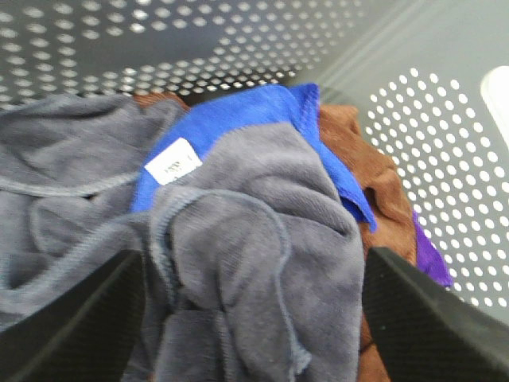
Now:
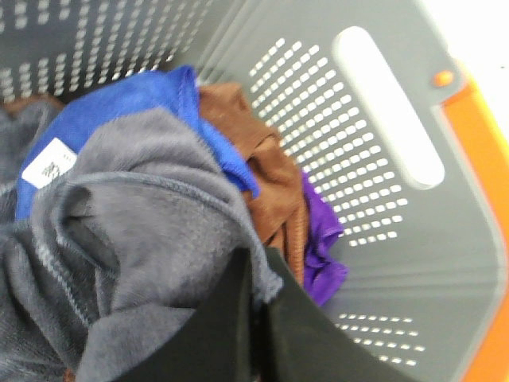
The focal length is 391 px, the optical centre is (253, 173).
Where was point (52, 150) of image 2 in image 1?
[177, 149]
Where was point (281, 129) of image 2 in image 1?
[395, 161]
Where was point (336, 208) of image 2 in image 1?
[446, 258]
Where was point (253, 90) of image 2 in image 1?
[370, 116]
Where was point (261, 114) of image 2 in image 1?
[374, 143]
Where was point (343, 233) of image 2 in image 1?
[452, 288]
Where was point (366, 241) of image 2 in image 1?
[478, 303]
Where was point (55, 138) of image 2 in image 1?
[181, 138]
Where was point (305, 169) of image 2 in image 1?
[416, 209]
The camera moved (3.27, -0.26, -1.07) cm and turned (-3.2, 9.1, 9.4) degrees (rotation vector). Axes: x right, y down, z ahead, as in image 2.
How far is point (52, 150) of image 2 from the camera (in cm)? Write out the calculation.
In image 1: (177, 149)
Lens distortion: small
Without the rotation = (177, 149) rotated by (3.2, -9.1, -9.4) degrees = (105, 144)
Disparity in x = 105 - 52 = 53 px
Pixels from centre = 105 - 253 = -148 px
Depth = (focal length × move right - pixels from centre × move ahead) / disparity = (391 × 3.27 - (-148) × (-1.07)) / 53 = (1278.57 - 158.36) / 53 = 1120.21 / 53 = 21.1 cm
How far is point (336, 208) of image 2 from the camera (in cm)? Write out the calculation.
In image 1: (446, 258)
Lens distortion: small
Without the rotation = (446, 258) rotated by (3.2, -9.1, -9.4) degrees = (381, 205)
Disparity in x = 381 - 336 = 45 px
Pixels from centre = 381 - 253 = 128 px
Depth = (focal length × move right - pixels from centre × move ahead) / disparity = (391 × 3.27 - 128 × (-1.07)) / 45 = (1278.57 - (-136.96)) / 45 = 1415.53 / 45 = 31.5 cm
